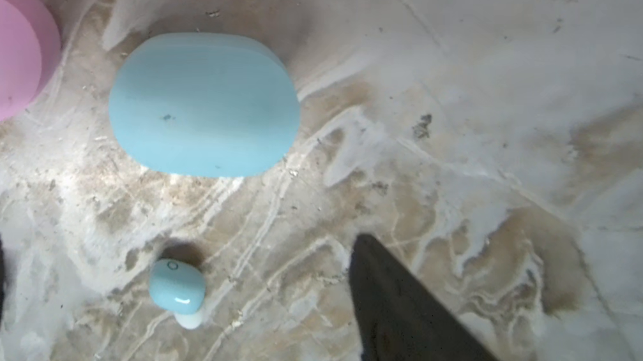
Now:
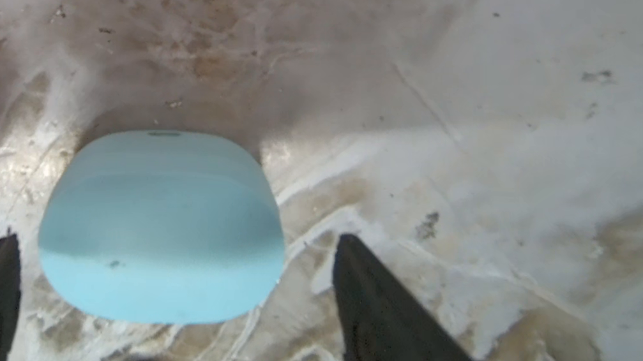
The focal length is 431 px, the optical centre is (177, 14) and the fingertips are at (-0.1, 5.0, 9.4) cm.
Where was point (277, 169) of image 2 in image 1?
[296, 72]
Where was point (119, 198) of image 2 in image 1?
[171, 68]
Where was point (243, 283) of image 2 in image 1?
[266, 143]
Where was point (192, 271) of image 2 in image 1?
[226, 130]
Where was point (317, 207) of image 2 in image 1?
[328, 107]
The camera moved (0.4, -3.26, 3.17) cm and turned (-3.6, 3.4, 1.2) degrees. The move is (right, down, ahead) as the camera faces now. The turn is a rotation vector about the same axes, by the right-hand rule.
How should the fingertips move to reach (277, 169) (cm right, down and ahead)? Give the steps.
Match in image 1: (296, 72)
Lens distortion: small
With the camera's turn undone = (296, 72) rotated by (3.6, -3.4, -1.2) degrees = (269, 42)
Shift in y = 42 - 169 = -127 px
Pixels from centre = 42 - 14 = 28 px
Depth = (focal length * move down - pixels from centre * move ahead) / shift = (431 * (-3.26) - 28 * 3.17) / (-127) = (-1405.06 - 88.76) / (-127) = -1493.82 / (-127) = 11.8 cm
Right of the camera ~ 2.7 cm
Down from the camera ~ 4.0 cm
Offset = (right, down, depth) - fingertips = (2.7, 4.0, 11.8) - (-0.1, 5.0, 9.4) = (2.8, -1.0, 2.4) cm
Between the fingers? no
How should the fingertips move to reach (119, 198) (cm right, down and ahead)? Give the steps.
Match in image 1: (171, 68)
Lens distortion: small
With the camera's turn undone = (171, 68) rotated by (3.6, -3.4, -1.2) degrees = (146, 41)
Shift in y = 41 - 198 = -157 px
Pixels from centre = 41 - 14 = 27 px
Depth = (focal length * move down - pixels from centre * move ahead) / shift = (431 * (-3.26) - 27 * 3.17) / (-157) = (-1405.06 - 85.59) / (-157) = -1490.65 / (-157) = 9.5 cm
Right of the camera ~ -1.3 cm
Down from the camera ~ 3.8 cm
Offset = (right, down, depth) - fingertips = (-1.3, 3.8, 9.5) - (-0.1, 5.0, 9.4) = (-1.2, -1.2, 0.1) cm
Between the fingers? maybe
